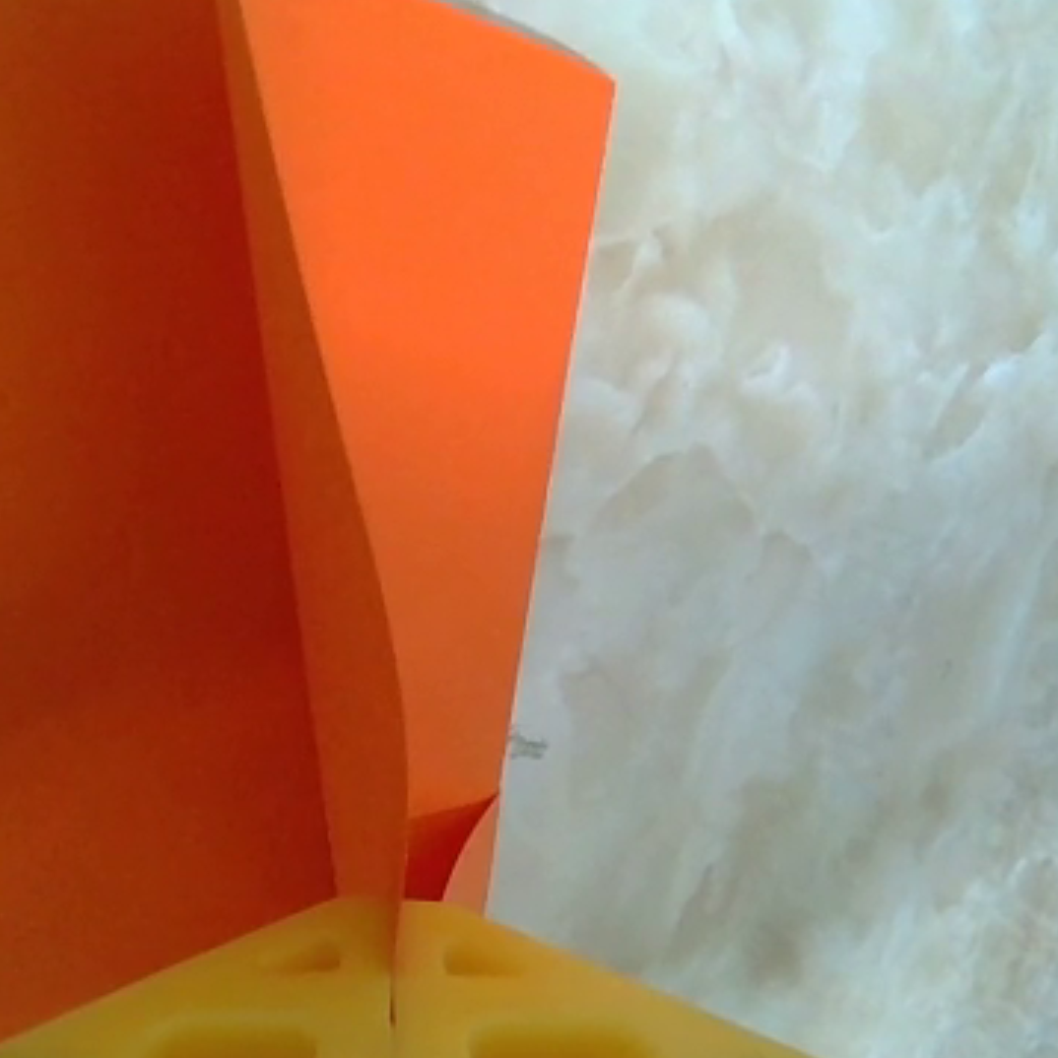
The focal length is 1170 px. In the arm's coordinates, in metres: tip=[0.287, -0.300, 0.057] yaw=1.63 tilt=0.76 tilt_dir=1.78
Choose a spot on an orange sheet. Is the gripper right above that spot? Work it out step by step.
Orange sheet: at (164, 421)
Spot straight below the gripper: (135, 768)
Gap right in the image ≈ 0.006 m
Gap up in the image ≈ 0.036 m
Image right, in the arm's axes = (cos(yaw), sin(yaw)) = (cos(1.63), sin(1.63)) = (-0.059, 0.998)
Image up, in the arm's axes = (-sin(yaw), cos(yaw)) = (-0.998, -0.059)
Move = gap right × image right + gap up × image up = 0.006 × (-0.059, 0.998) + 0.036 × (-0.998, -0.059) = (-0.036, 0.004) m
Goal = tip + move = (0.287, -0.300) + (-0.036, 0.004) = (0.251, -0.296) m
Length of the move = √((-0.036)² + 0.004²) = 0.036 m
Lined up (within 0.02 m)? 0.036 ≥ 0.02, so no
